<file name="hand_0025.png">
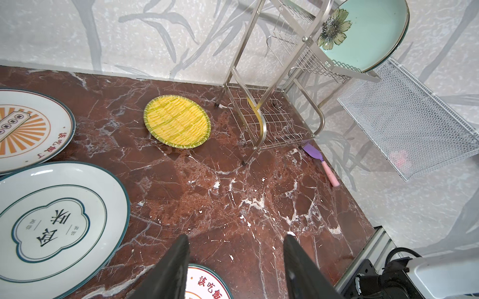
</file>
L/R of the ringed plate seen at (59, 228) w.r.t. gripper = left
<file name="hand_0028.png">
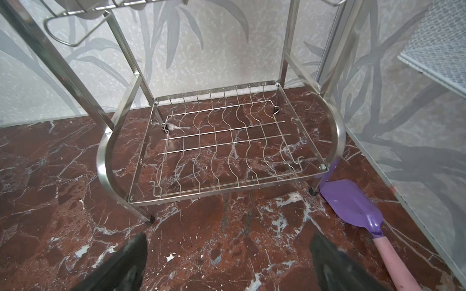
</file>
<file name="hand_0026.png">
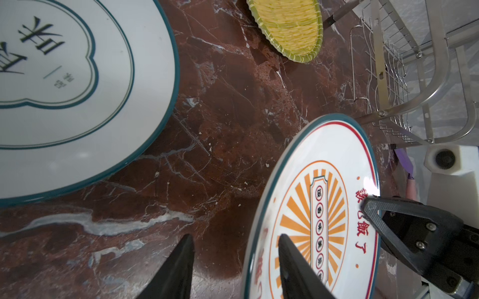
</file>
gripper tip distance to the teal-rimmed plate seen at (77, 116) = 0.147 m
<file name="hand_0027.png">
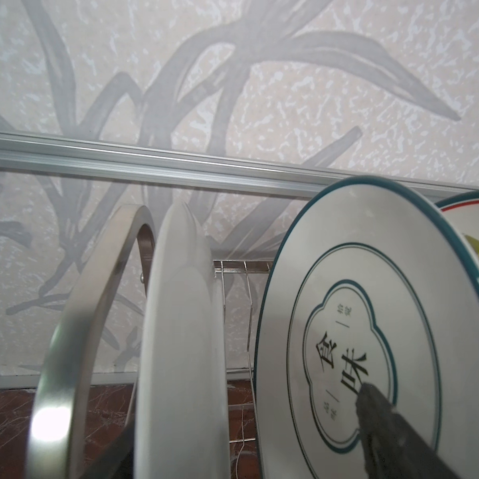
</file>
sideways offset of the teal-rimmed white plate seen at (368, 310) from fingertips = 0.058 m to the right
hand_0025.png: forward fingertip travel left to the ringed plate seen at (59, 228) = 0.129 m
